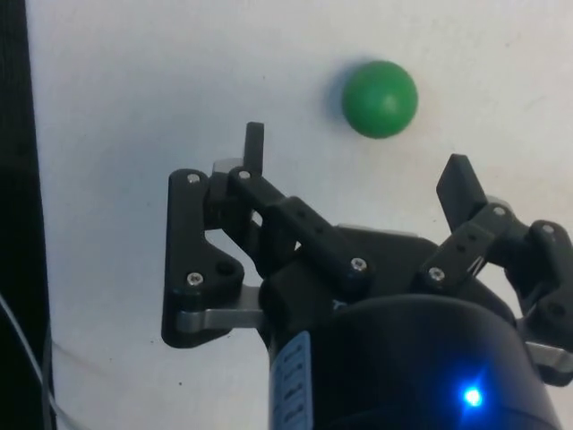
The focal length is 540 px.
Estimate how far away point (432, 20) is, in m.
0.308
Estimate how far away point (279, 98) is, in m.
0.342
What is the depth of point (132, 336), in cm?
48.5
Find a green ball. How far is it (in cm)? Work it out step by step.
Pixel: (380, 93)
Endpoints: (354, 74), (405, 126)
Size in the image = √((405 − 354)² + (126 − 74)²) = 73 px
Real size ≈ 4.2 cm
Distance from the camera = focal length × real size / size in the image = 540 × 4.2 / 73 = 31.1 cm
